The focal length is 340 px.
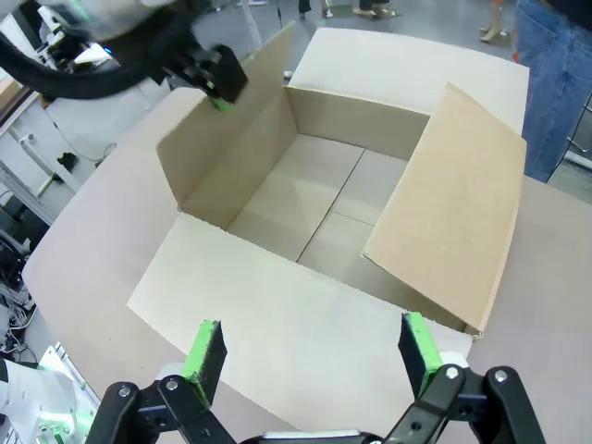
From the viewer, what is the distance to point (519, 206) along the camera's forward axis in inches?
14.15

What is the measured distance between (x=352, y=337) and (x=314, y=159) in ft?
1.069

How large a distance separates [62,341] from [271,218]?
1.433 feet

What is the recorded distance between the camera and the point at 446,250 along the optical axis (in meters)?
0.257

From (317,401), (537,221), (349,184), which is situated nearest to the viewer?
(317,401)

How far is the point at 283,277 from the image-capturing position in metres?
0.317

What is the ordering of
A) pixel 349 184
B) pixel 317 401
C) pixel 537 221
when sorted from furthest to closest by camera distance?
pixel 349 184, pixel 537 221, pixel 317 401

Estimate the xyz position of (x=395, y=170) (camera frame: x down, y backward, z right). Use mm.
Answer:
(-88, -457, 148)

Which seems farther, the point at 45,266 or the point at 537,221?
the point at 45,266

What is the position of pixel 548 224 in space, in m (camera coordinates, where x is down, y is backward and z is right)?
(-0.010, -0.331, 0.319)

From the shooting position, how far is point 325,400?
243mm

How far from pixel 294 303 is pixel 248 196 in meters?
0.252

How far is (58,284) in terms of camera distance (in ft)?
1.884

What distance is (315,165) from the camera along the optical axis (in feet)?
1.687

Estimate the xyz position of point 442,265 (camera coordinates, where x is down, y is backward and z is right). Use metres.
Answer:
(0.026, -0.252, 0.122)

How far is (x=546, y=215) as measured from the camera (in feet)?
1.108

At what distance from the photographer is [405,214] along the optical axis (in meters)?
0.271

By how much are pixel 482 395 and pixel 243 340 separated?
243 millimetres

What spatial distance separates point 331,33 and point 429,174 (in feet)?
1.118

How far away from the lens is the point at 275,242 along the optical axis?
460 millimetres

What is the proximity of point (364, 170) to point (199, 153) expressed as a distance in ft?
0.782

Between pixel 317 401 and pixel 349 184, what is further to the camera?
pixel 349 184
